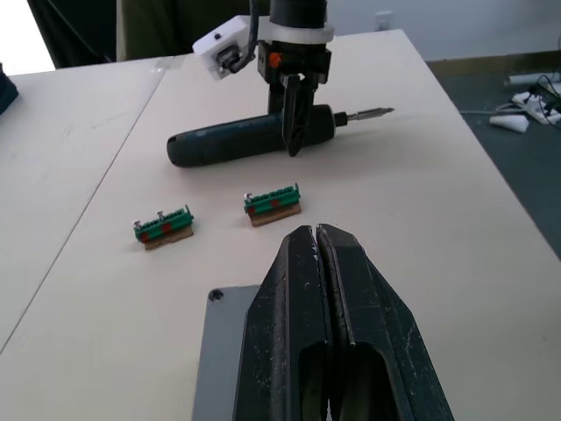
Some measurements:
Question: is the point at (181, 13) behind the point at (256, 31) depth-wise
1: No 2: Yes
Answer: 2

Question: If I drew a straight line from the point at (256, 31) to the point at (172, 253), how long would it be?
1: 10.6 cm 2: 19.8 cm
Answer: 2

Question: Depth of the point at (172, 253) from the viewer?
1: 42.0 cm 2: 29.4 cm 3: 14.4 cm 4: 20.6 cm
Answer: 2

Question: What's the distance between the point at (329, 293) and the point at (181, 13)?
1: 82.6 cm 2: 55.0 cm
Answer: 1

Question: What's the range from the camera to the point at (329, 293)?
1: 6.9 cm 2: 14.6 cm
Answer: 1

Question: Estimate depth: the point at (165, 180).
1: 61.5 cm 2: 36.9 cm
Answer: 2

